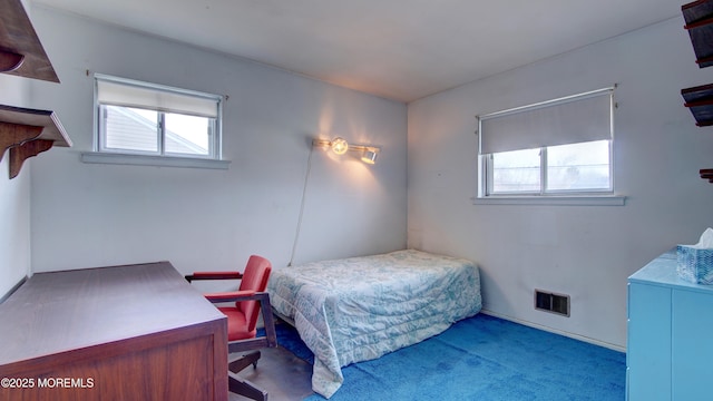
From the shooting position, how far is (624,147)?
2627 mm

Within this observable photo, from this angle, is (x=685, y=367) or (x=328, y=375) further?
(x=328, y=375)

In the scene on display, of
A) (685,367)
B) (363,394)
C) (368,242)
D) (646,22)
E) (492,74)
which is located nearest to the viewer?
(685,367)

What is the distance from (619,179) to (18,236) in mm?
4142

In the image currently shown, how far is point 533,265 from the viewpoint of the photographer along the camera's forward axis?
10.4 ft

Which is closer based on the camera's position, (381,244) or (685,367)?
(685,367)

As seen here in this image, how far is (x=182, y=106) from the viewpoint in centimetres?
278

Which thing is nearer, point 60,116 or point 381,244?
point 60,116

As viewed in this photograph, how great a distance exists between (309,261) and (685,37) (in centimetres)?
355

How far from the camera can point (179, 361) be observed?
3.91 ft

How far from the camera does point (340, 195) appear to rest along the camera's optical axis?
376 cm

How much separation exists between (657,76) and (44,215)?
4.50 meters

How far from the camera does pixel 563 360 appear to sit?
8.27ft

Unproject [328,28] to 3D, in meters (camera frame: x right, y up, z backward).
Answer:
(-0.22, 1.31, -2.50)

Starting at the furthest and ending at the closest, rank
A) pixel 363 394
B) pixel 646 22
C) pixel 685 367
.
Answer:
pixel 646 22, pixel 363 394, pixel 685 367

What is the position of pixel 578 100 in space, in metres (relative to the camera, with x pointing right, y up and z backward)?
(1.93, 0.87, -2.86)

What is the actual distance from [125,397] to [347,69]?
9.90 ft

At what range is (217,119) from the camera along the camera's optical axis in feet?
9.68

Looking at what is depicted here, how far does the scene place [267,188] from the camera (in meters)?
3.21

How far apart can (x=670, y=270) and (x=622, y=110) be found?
1.58 meters

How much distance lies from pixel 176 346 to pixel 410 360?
1.85m

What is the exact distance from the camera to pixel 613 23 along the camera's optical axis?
2.45m

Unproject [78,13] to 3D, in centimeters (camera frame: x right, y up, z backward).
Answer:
(-195, 131, -232)
